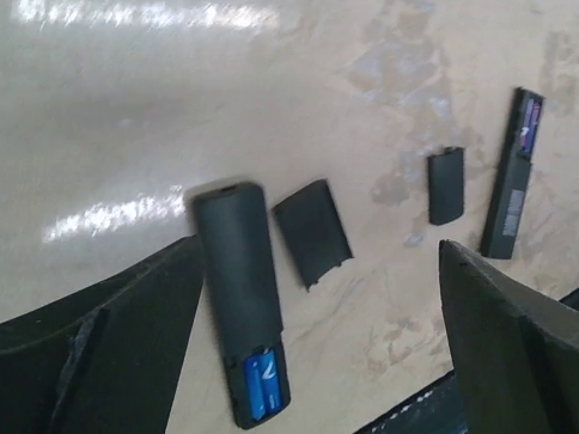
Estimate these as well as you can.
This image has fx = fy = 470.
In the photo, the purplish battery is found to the right of the gripper.
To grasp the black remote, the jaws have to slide left.
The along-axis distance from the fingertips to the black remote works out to 0.046 metres.
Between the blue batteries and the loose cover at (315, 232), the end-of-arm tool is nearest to the loose cover.
